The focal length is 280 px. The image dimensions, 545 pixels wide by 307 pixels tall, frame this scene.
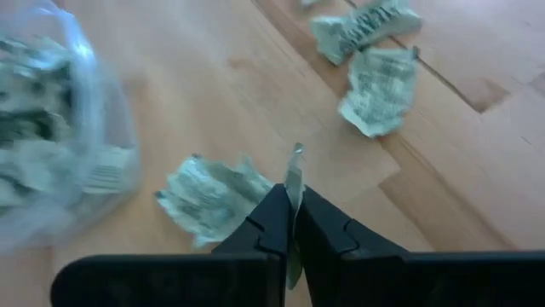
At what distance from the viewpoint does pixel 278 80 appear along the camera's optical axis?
0.524 feet

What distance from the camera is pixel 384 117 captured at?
0.13m

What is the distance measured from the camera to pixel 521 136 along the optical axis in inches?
4.62

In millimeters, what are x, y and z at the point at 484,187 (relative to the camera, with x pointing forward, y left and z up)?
(114, -88, -14)

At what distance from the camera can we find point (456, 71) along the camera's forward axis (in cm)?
13.5

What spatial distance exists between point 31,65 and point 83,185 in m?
0.07

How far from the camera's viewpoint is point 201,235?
0.13m

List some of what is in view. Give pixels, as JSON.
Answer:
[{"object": "thin strip", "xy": [294, 170]}]

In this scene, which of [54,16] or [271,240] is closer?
[271,240]

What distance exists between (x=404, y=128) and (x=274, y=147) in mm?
64

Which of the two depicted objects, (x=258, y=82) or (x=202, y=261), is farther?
(x=258, y=82)

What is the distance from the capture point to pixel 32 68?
0.14 m

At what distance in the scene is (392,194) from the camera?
122 mm

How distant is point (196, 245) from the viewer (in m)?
0.13

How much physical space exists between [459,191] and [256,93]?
110 millimetres

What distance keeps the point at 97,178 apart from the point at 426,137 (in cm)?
16.3

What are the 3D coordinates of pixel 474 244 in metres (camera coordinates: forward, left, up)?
(0.107, -0.079, -0.036)

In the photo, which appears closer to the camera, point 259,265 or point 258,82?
point 259,265
